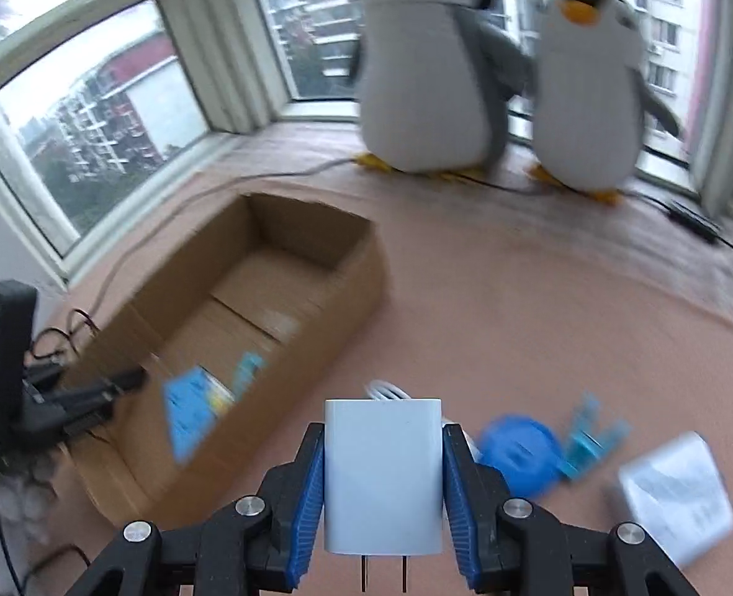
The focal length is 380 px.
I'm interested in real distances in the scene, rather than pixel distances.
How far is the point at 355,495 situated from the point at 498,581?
0.049 meters

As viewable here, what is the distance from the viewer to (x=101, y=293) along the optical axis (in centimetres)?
42.0

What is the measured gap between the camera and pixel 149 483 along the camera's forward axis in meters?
0.230

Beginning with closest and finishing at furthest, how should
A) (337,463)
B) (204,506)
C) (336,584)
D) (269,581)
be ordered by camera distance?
(269,581), (337,463), (336,584), (204,506)

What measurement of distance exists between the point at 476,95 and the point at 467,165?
7.9 centimetres

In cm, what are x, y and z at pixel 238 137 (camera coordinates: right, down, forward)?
(-23.5, -29.9, 63.7)

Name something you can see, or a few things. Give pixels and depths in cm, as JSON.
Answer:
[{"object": "white plug-in charger", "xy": [383, 478], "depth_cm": 9.8}]

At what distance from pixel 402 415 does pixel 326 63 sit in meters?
0.605

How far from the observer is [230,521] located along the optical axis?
0.219 ft

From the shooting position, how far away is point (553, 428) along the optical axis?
205 mm

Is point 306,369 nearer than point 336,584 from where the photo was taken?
No

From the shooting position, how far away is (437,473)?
0.097 metres

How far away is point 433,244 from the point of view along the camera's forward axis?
1.090ft

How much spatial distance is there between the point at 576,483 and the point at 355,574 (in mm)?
138

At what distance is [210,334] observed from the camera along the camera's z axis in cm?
31.5

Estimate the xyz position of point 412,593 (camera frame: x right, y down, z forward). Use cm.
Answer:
(2.3, 15.8, 16.1)

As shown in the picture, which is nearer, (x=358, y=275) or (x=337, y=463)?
(x=337, y=463)

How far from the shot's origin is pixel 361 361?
269 mm
